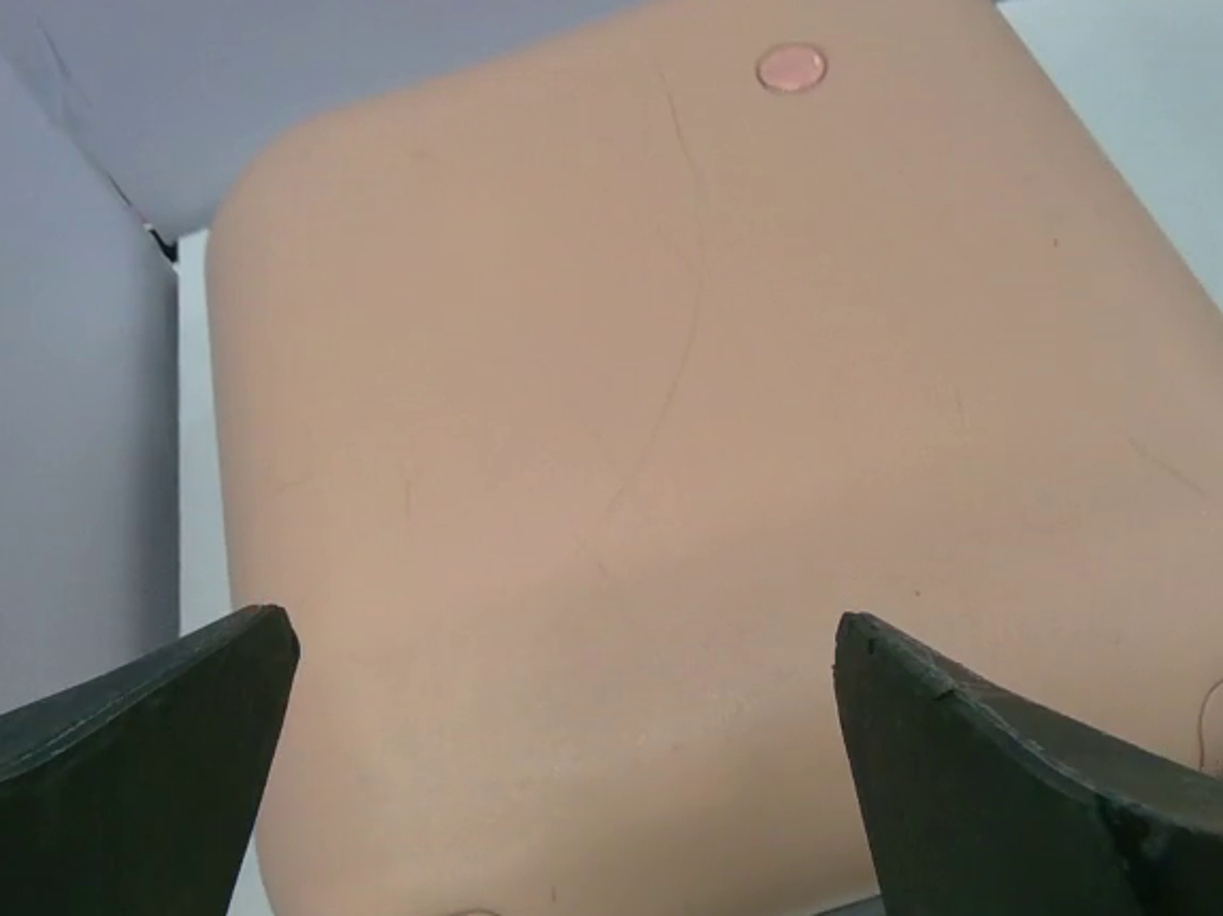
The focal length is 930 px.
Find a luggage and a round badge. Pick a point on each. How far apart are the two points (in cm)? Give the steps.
Luggage: pixel (716, 493), depth ≈ 29.0 cm
Round badge: pixel (793, 67), depth ≈ 35.9 cm
Offset across the image ≈ 17.4 cm
Depth offset = 35.9 - 29.0 = 6.9 cm
Total distance = sqrt(offset across the image^2 + depth offset^2) = sqrt(17.4^2 + 6.9^2) = 18.7 cm
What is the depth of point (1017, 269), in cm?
30.4
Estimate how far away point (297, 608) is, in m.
0.30
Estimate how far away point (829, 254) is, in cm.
32.0
